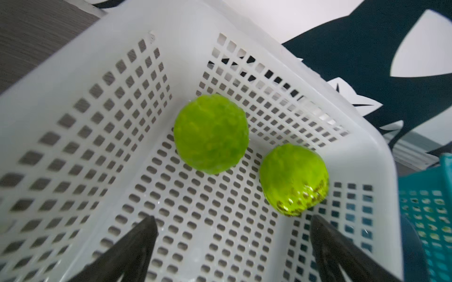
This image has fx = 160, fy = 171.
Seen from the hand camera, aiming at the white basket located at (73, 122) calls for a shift up.
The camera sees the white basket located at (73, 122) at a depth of 4 inches.
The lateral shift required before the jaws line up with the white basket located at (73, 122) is 3 inches to the left.
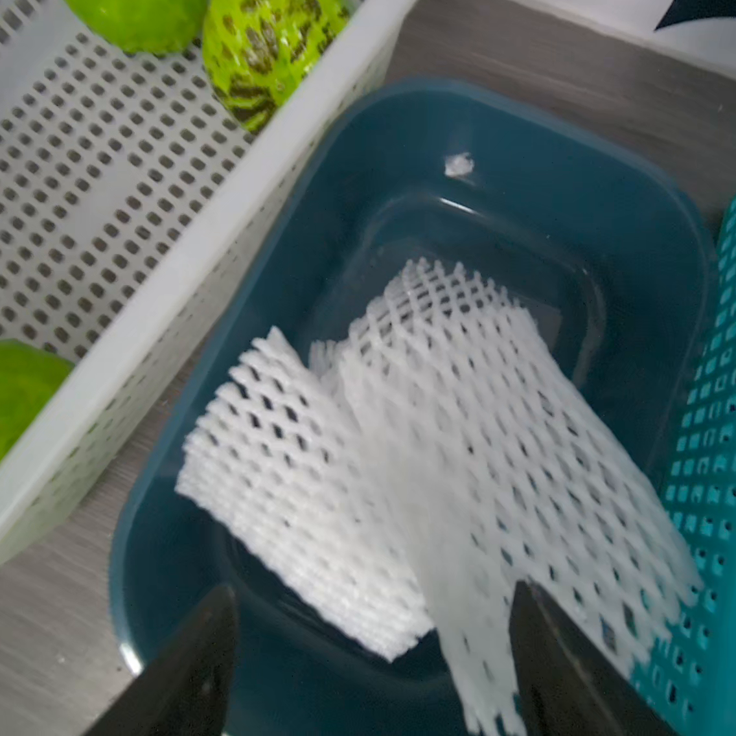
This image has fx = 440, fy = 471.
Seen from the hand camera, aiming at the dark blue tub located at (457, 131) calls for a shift up.
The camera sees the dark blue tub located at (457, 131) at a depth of 8 inches.
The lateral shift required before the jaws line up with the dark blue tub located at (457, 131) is 1 inch to the right.
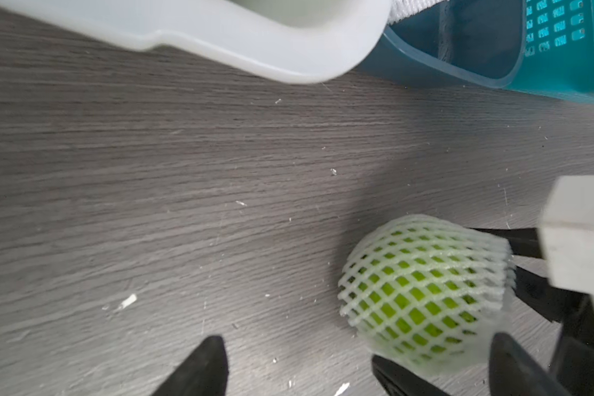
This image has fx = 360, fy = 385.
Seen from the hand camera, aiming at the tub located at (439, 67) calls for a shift up.
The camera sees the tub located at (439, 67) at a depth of 8 inches.
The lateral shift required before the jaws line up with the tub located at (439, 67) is 2 inches to the right.
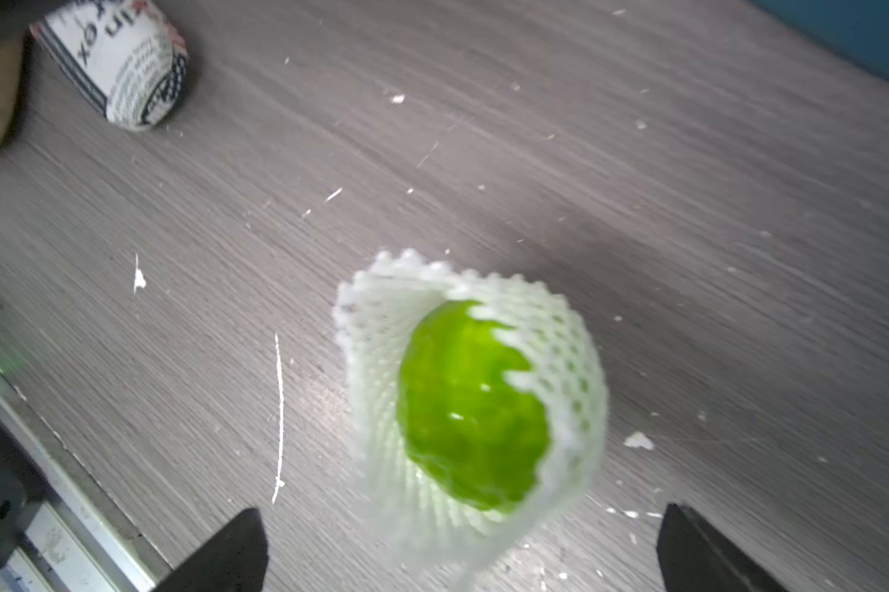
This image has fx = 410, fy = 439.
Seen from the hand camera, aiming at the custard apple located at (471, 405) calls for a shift up.
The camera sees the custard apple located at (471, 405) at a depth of 4 inches.
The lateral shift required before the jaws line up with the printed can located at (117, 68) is 7 inches to the left.
